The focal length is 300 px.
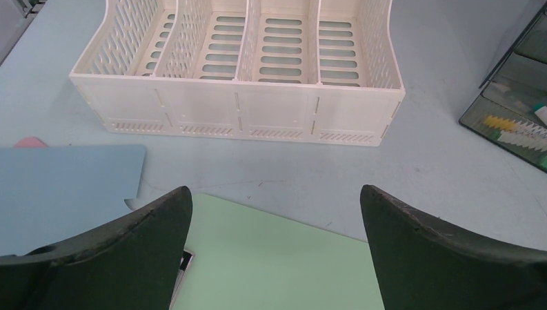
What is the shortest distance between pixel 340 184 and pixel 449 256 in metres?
0.253

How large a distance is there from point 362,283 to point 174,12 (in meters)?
0.472

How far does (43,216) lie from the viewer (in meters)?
0.297

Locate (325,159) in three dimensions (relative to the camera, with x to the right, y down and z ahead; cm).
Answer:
(6.0, 0.6, 34.1)

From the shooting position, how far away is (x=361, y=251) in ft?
0.928

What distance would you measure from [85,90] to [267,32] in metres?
0.267

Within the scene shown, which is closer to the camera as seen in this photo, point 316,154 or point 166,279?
point 166,279

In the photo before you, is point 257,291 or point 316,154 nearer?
point 257,291

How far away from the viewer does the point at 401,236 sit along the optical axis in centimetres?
9.9

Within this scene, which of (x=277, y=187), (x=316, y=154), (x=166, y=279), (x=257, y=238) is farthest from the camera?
(x=316, y=154)

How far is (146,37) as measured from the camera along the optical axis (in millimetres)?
427

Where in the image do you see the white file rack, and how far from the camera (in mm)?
(239, 105), 302 mm

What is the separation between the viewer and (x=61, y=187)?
0.315 m

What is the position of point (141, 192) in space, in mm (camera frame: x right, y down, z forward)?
(-141, 40, 316)

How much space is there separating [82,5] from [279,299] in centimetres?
55.7

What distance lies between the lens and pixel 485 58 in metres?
0.440

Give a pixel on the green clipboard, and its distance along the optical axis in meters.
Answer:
[280, 268], 0.274 meters

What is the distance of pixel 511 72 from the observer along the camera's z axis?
377mm

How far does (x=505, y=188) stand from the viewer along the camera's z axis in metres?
0.323

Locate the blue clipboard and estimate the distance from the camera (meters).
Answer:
[53,191], 0.313 meters
